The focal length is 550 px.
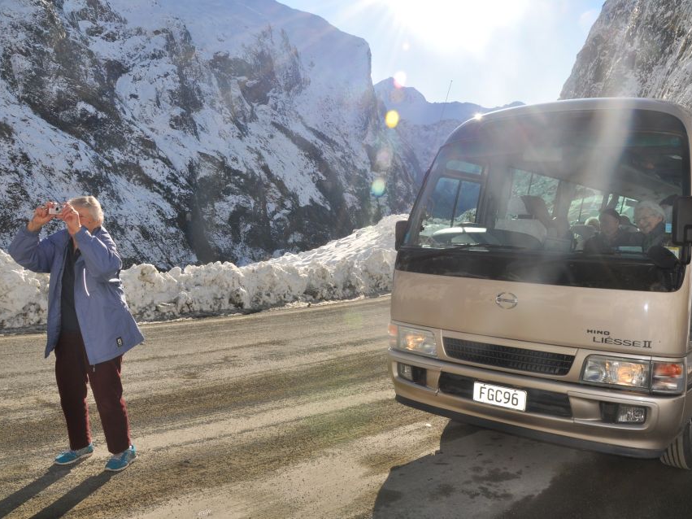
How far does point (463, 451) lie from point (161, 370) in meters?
3.68

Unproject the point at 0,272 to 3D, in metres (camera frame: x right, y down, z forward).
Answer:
(-5.15, 0.20, 8.39)

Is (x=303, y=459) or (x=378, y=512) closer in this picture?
(x=378, y=512)

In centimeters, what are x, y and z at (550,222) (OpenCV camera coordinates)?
(154, -28, 409)

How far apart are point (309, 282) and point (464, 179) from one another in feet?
26.1

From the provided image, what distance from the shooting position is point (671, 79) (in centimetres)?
4514

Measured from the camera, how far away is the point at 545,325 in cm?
351

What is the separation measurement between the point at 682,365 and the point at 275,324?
6714 mm

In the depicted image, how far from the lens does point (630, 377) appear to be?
3318 mm

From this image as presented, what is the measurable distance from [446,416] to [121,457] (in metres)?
2.32

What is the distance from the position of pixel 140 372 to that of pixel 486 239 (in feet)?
13.8

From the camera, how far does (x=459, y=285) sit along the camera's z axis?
3861mm

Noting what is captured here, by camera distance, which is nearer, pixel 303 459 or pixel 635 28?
pixel 303 459

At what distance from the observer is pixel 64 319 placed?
3.90 meters

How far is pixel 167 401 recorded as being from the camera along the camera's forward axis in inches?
210

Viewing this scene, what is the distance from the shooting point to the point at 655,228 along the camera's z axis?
3.58m

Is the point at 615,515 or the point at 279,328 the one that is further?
the point at 279,328

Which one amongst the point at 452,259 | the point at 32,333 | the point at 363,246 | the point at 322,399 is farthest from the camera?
the point at 363,246

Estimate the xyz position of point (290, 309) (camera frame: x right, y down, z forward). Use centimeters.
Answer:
(-108, 98, 1089)

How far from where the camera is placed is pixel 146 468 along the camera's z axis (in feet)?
12.9

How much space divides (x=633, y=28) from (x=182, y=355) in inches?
2775

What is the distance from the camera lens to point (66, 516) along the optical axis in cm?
327

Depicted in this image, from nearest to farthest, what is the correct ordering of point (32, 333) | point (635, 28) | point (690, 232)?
point (690, 232), point (32, 333), point (635, 28)
